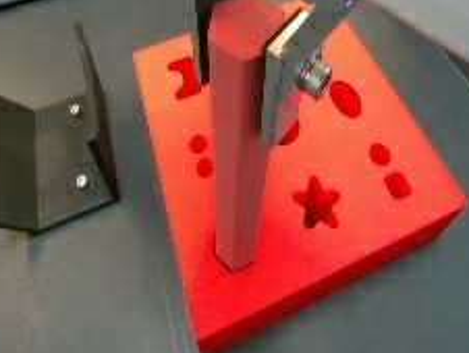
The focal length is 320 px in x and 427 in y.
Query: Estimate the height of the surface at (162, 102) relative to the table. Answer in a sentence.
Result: The surface at (162, 102) is 1.9 inches above the table.
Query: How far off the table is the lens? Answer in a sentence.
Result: The camera is 10.8 inches above the table.
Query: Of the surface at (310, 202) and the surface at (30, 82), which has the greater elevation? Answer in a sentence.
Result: The one that's higher is the surface at (310, 202).
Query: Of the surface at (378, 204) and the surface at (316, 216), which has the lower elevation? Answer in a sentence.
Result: Of the surface at (378, 204) and the surface at (316, 216), the surface at (316, 216) is lower.
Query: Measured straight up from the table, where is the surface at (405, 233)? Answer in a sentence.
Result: Relative to the table, the height of the surface at (405, 233) is 1.9 inches.
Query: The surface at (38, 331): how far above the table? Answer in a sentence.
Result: Measured up from the table, the surface at (38, 331) is at 0.0 inches.
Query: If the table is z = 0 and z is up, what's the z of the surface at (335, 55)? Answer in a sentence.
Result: Measured up from the table, the surface at (335, 55) is at 1.9 inches.
